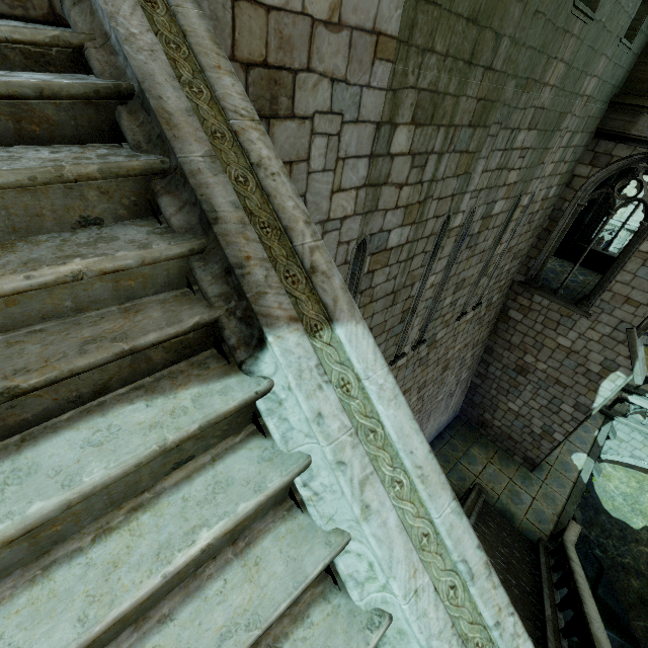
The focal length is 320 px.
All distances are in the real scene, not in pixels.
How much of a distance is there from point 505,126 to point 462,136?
4.51 feet

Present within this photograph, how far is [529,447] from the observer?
13.7 m

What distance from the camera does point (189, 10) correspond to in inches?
69.7

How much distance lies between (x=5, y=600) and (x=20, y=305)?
0.95 meters

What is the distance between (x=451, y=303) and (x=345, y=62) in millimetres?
6673

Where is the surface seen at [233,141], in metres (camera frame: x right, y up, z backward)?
(-0.47, 0.95, -1.69)

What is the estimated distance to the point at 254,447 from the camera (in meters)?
1.47

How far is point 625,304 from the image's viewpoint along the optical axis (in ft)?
32.0

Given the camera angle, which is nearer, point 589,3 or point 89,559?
point 89,559

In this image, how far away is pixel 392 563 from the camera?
137 cm

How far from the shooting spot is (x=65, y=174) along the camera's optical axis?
131 centimetres

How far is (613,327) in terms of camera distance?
1016cm

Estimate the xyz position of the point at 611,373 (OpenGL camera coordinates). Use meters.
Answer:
(9.39, -1.61, -10.60)

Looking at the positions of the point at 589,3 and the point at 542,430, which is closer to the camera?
the point at 589,3

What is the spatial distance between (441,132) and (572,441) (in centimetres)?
1726

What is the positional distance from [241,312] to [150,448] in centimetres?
66

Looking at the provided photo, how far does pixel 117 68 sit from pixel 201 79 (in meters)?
0.39

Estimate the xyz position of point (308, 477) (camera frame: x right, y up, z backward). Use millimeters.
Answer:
(-71, -697, -1472)

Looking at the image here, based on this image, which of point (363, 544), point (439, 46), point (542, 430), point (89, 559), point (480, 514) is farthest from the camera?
point (542, 430)

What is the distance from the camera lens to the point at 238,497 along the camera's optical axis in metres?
1.30

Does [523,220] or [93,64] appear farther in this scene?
[523,220]

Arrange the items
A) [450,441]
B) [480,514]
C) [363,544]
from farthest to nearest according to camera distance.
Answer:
[450,441]
[480,514]
[363,544]

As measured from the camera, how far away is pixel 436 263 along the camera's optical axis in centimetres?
650
